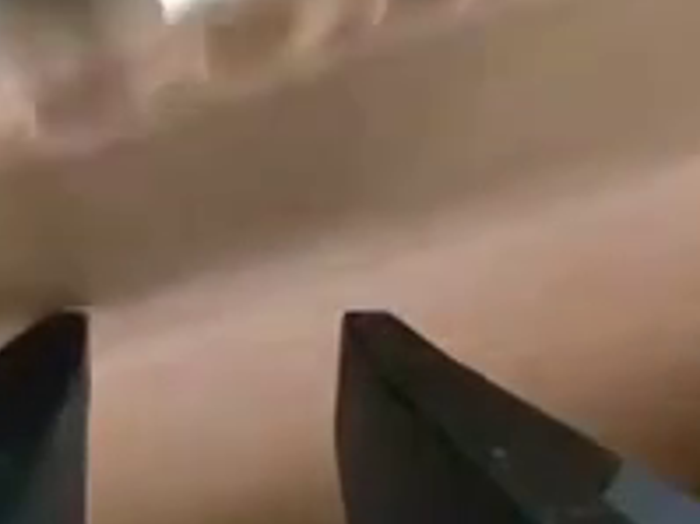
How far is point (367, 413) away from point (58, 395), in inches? Looks like 1 inch.
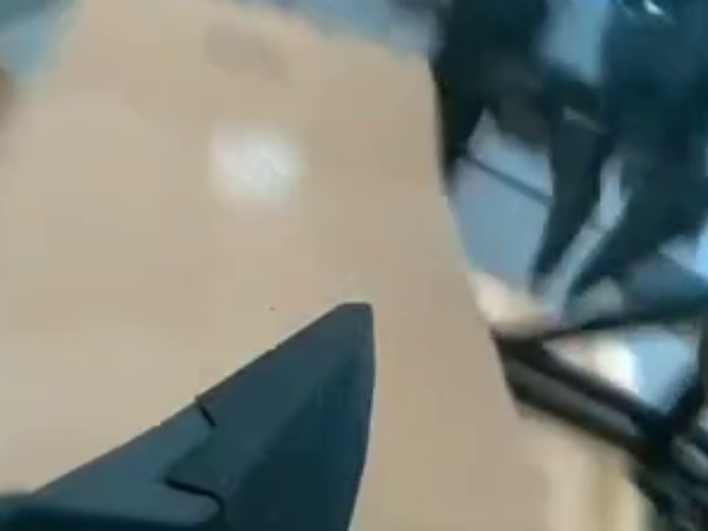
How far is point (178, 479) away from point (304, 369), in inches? Looks like 1 inch.
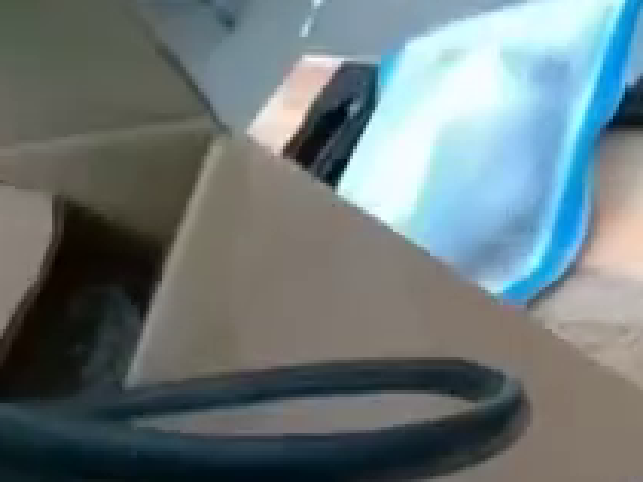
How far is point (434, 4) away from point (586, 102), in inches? Looks like 73 inches.
